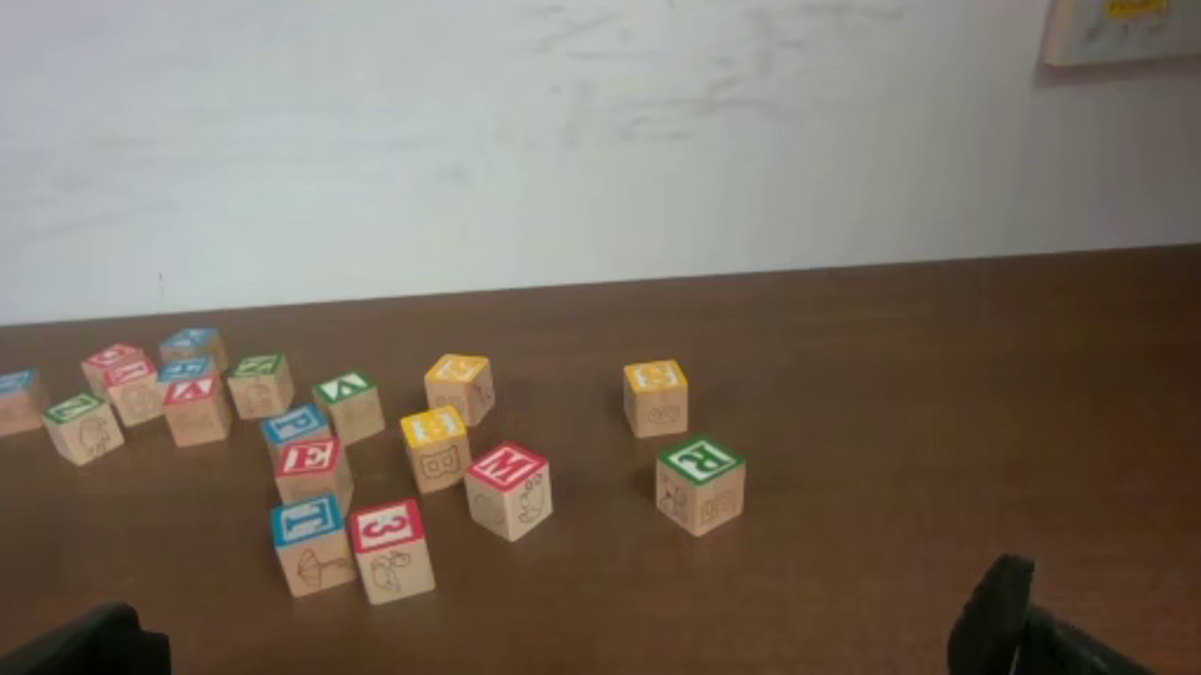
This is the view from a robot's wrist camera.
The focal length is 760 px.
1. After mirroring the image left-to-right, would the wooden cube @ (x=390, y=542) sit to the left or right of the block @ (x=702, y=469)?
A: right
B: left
A: right
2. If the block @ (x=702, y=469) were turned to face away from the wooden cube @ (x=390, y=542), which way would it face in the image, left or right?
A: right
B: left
A: right
